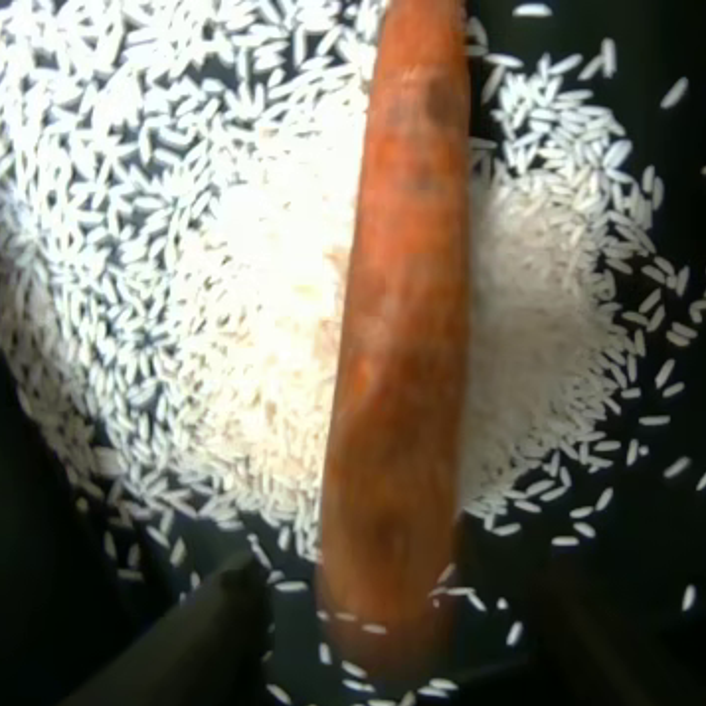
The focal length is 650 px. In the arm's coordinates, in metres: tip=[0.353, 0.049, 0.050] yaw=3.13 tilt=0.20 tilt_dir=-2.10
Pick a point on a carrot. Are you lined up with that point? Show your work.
Carrot: pixel (392, 463)
Where the gripper would land: (368, 480)
Offset right in the picture ≈ 0.004 m
Offset up in the picture ≈ 0.003 m
Picture right, in the arm's axes = (cos(yaw), sin(yaw)) = (cos(3.13), sin(3.13)) = (-1.000, 0.012)
Picture up, in the arm's axes = (-sin(yaw), cos(yaw)) = (-0.012, -1.000)
Move = offset right × picture right + offset up × picture up = 0.004 × (-1.000, 0.012) + 0.003 × (-0.012, -1.000) = (-0.004, -0.003) m
Target = tip + move = (0.353, 0.049) + (-0.004, -0.003) = (0.349, 0.046) m
Length of the move = √((-0.004)² + (-0.003)²) = 0.005 m
Lined up (within 0.02 m)? 0.005 < 0.02, so yes
